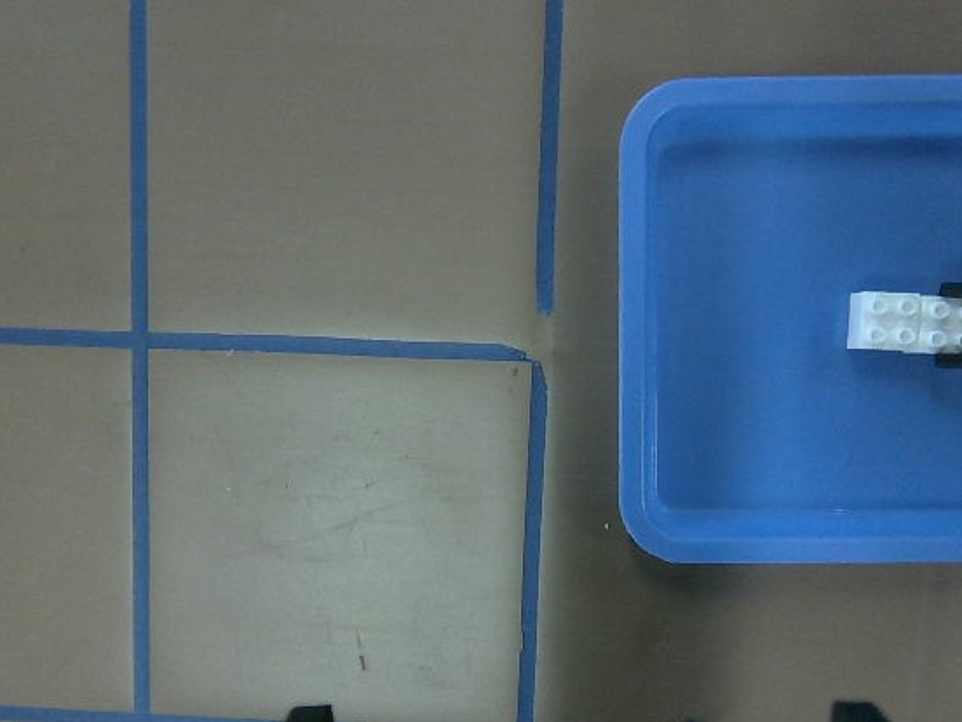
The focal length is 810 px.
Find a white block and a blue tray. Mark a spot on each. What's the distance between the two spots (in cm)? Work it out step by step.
White block: at (912, 323), depth ≈ 45.3 cm
Blue tray: at (781, 196), depth ≈ 46.6 cm
Gap across the image ≈ 10.2 cm
Depth gap = 46.6 - 45.3 = 1.3 cm
Straight-line distance = √(gap across the image² + depth gap²) = √(10.2² + 1.3²) = 10.3 cm
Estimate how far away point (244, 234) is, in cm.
47.6
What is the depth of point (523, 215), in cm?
47.2
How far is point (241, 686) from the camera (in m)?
0.506
